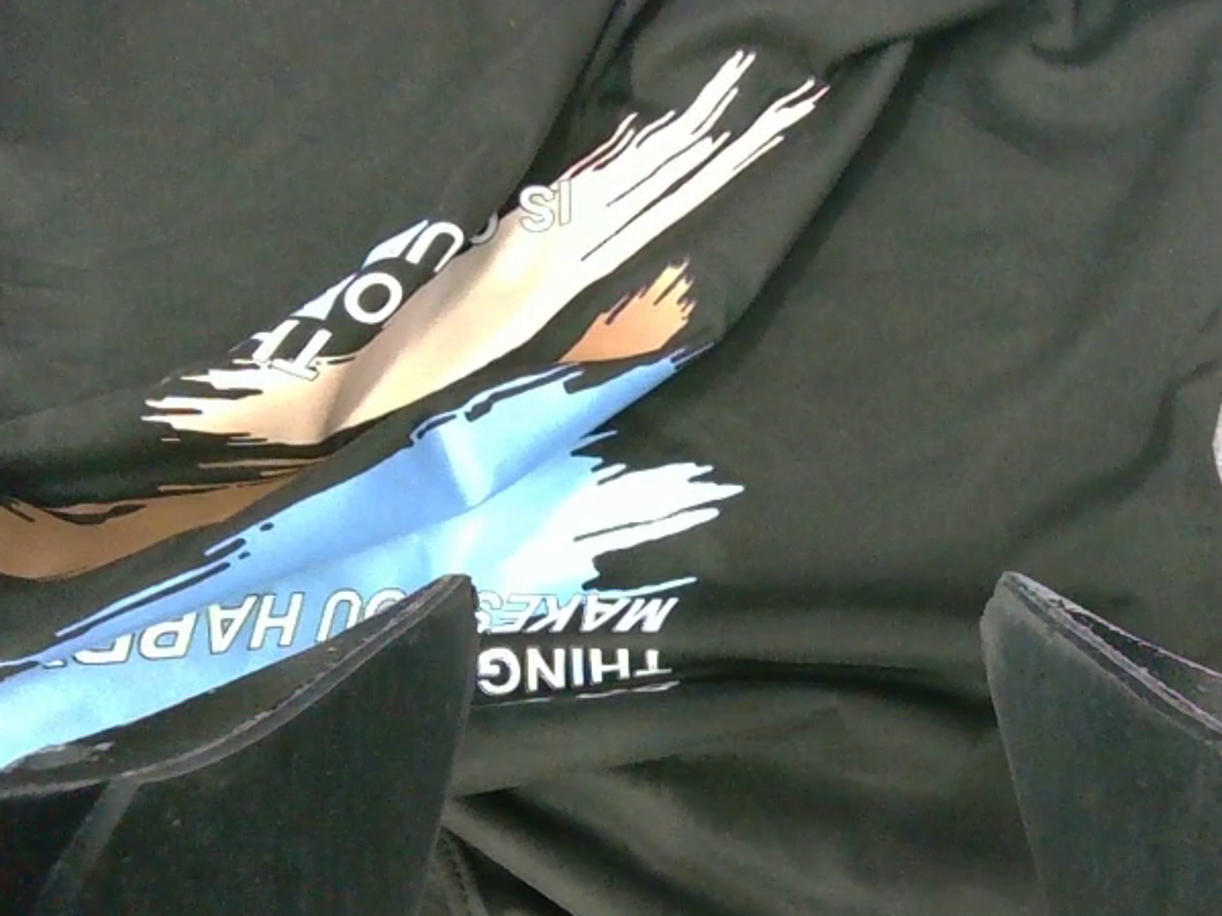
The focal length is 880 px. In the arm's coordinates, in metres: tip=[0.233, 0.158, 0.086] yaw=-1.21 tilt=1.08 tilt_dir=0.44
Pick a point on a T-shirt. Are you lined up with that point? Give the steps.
T-shirt: at (680, 315)
Spot straight below the gripper: (769, 612)
Offset right in the picture ≈ -0.022 m
Offset up in the picture ≈ 0.075 m
Picture right, in the arm's axes = (cos(yaw), sin(yaw)) = (cos(-1.21), sin(-1.21)) = (0.353, -0.936)
Picture up, in the arm's axes = (-sin(yaw), cos(yaw)) = (0.936, 0.353)
Move = offset right * picture right + offset up * picture up = -0.022 * (0.353, -0.936) + 0.075 * (0.936, 0.353) = (0.062, 0.047) m
Target = tip + move = (0.233, 0.158) + (0.062, 0.047) = (0.295, 0.205) m
Distance to move = sqrt(0.062^2 + 0.047^2) = 0.078 m
Lined up (within 0.02 m)? 0.078 >= 0.02, so no
